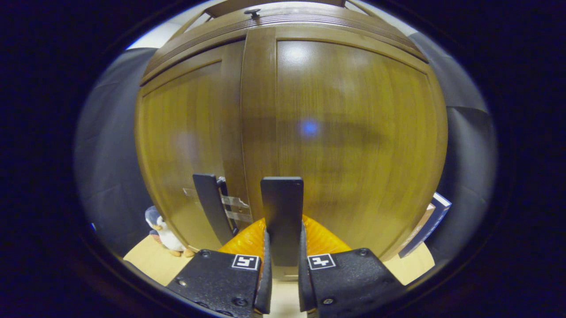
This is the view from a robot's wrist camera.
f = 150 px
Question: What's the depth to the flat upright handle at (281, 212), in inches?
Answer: about 4.1 in

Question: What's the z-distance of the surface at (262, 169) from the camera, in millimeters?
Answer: about 140 mm

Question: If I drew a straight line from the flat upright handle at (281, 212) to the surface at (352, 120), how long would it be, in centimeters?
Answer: about 11.1 cm

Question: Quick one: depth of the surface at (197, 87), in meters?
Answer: about 0.121 m

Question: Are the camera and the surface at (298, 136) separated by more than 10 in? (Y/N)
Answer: N

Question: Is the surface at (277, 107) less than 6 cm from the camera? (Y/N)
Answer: N

